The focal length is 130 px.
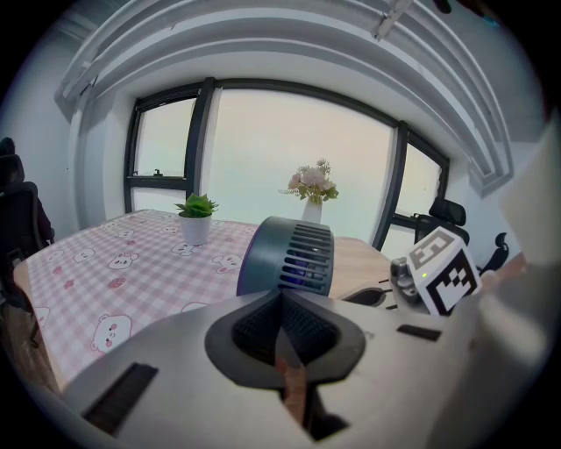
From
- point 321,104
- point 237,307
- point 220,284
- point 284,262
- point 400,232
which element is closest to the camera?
point 237,307

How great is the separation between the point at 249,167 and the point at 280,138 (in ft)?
1.075

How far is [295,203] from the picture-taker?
3.414 ft

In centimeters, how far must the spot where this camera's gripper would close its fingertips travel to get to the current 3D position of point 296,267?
1.8

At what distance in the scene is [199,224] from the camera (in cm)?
36.5

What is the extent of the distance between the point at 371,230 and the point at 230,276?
127.5 cm

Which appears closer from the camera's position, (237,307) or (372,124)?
(237,307)

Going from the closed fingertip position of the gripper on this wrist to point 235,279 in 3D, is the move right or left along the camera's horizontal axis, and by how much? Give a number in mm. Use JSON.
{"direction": "left", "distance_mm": 112}

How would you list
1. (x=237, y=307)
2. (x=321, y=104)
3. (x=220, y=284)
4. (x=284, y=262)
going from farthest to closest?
(x=321, y=104)
(x=220, y=284)
(x=284, y=262)
(x=237, y=307)

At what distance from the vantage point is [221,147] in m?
0.914

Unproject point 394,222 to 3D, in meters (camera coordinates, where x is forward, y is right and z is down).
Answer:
(1.028, 1.091, -0.024)

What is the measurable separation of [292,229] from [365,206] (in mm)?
1176

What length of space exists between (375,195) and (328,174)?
0.905 metres

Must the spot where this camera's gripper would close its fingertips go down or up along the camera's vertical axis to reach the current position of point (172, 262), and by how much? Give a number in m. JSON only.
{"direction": "down", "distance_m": 0.046}

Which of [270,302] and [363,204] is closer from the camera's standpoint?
[270,302]

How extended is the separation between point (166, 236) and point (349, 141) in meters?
1.307

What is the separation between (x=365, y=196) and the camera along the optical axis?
1021 mm

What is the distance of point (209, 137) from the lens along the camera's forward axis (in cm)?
87.8

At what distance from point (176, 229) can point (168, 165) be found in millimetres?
927

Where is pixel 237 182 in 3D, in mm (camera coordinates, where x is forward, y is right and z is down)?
(995, -332, -332)

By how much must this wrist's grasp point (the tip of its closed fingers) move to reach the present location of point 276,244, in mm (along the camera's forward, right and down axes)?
(21, -11, -34)

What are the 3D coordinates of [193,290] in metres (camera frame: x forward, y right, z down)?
(0.225, -0.176, 0.134)

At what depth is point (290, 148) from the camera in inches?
36.22

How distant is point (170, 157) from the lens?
905 millimetres

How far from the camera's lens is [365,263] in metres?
0.454

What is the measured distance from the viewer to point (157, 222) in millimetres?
488
